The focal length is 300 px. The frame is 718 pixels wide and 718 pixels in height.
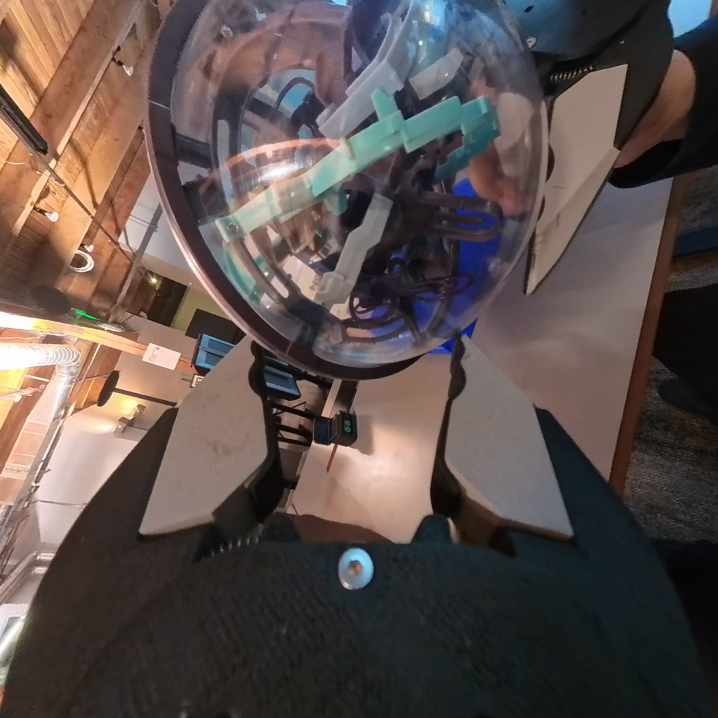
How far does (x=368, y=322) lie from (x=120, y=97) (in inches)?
257.62

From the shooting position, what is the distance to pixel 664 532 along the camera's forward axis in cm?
76.5

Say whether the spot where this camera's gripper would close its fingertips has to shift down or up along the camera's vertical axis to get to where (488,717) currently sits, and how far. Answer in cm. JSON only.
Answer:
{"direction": "down", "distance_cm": 5.9}

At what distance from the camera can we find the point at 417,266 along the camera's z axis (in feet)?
0.370

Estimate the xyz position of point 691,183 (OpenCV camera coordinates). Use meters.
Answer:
(1.061, -0.560, 0.960)

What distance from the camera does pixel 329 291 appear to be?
10.7cm

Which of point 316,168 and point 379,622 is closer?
point 379,622

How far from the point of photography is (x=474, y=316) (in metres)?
0.128

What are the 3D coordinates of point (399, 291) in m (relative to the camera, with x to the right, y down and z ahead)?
(0.016, -0.026, 0.115)

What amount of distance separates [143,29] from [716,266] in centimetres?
677.4

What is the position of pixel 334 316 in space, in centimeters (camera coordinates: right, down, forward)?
(-0.9, -1.6, 11.2)

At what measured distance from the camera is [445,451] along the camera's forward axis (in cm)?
7.4

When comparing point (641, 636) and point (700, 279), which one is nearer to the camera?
point (641, 636)

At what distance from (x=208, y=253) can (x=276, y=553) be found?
3.34 inches

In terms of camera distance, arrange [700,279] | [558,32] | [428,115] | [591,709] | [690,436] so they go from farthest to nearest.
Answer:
[700,279]
[690,436]
[558,32]
[428,115]
[591,709]

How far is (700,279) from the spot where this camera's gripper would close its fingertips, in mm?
1242

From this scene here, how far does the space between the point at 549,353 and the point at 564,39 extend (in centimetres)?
32.6

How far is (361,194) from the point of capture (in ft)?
0.319

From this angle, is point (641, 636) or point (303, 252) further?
point (303, 252)

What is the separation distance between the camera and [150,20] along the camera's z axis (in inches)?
166.98

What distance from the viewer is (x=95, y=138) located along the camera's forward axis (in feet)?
13.736

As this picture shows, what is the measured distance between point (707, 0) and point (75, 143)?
584.8cm

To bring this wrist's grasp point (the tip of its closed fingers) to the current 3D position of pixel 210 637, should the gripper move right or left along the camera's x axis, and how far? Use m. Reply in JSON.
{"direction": "left", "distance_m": 0.021}

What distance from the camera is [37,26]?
2774 millimetres

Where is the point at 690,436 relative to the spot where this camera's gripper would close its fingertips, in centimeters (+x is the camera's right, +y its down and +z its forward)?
(86.7, 21.7, 63.5)

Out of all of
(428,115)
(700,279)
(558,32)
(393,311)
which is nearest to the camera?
(428,115)
